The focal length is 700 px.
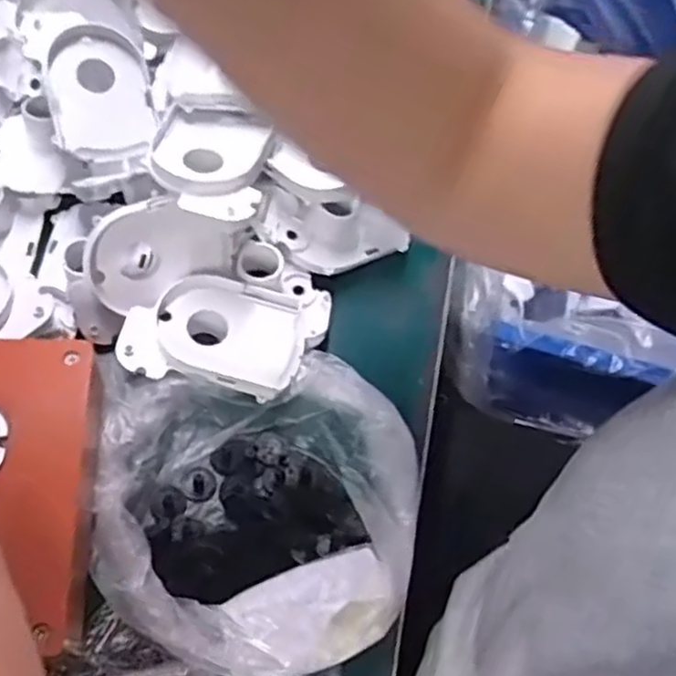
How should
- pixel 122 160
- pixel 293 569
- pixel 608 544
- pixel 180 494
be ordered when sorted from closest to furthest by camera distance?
pixel 608 544 → pixel 293 569 → pixel 180 494 → pixel 122 160

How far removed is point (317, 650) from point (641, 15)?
847mm

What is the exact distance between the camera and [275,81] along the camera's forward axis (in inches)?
10.16

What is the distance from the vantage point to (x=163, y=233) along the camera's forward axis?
1.363 feet

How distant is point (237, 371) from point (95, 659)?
0.167 m

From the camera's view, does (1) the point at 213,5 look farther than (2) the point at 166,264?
No

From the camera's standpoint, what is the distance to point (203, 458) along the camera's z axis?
38.7 cm

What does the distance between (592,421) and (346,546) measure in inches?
14.89

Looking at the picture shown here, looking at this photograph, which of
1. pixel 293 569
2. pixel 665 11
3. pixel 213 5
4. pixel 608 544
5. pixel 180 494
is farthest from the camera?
pixel 665 11

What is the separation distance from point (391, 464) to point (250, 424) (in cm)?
8.2

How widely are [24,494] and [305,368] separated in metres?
0.176

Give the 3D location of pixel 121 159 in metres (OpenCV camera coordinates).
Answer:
(-0.134, -0.109, 0.429)

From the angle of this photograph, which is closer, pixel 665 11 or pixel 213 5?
pixel 213 5

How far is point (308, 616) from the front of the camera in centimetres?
32.6

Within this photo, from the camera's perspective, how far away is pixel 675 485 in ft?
0.867

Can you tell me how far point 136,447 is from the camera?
0.359 metres

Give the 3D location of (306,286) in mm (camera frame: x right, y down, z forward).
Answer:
(-22, -31, 445)

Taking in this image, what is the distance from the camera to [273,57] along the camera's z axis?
0.251 metres

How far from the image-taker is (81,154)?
0.426 metres

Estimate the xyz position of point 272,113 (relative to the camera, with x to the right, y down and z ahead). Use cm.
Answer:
(-2.6, -8.3, 27.2)

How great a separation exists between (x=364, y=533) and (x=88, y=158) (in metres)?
0.279

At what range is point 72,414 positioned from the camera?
0.326 m

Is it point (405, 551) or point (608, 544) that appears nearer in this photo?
point (608, 544)
